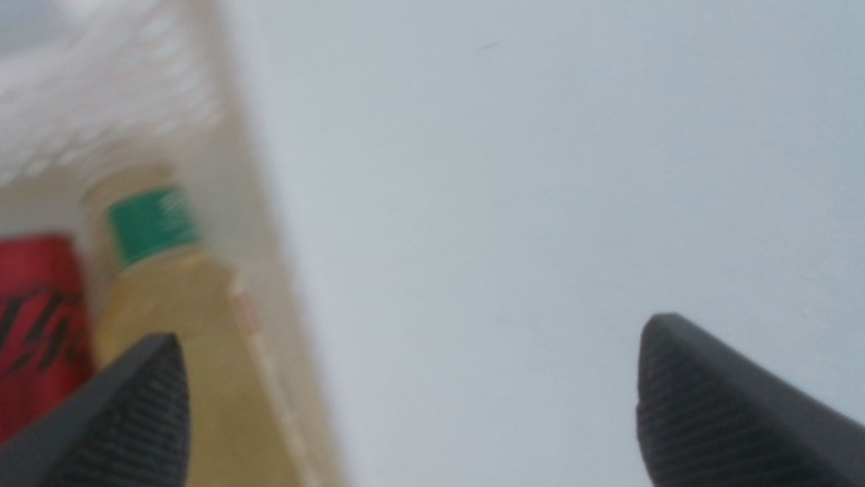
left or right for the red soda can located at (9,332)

Left.

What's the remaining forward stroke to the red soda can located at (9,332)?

~0.142 metres.

